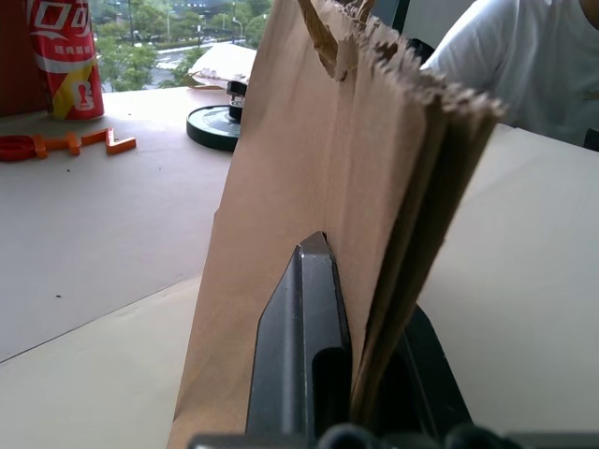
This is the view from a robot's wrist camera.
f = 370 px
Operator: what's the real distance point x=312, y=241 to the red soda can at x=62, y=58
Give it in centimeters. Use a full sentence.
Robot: As the crow flies, point x=312, y=241 to the red soda can at x=62, y=58 is 41.1 cm.
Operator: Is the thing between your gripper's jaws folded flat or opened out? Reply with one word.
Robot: Folded
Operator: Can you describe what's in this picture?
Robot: Your dark gripper is holding a folded brown paper bag with a jagged top edge over a pale table, with a red drink can, some orange and red items and a person in a white shirt in the background.
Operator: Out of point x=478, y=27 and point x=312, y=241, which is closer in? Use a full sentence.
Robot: When point x=478, y=27 and point x=312, y=241 are compared by distance to the camera, the closer is point x=312, y=241.
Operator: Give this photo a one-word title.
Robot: Bag
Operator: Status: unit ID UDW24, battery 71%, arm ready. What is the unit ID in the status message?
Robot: The unit ID is UDW24.
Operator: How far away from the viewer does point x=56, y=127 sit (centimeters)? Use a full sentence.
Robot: The distance from the camera to point x=56, y=127 is 38.6 cm.
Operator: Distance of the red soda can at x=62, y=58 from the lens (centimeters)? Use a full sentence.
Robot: As far as I can tell, the red soda can at x=62, y=58 is 36.6 cm from the camera.
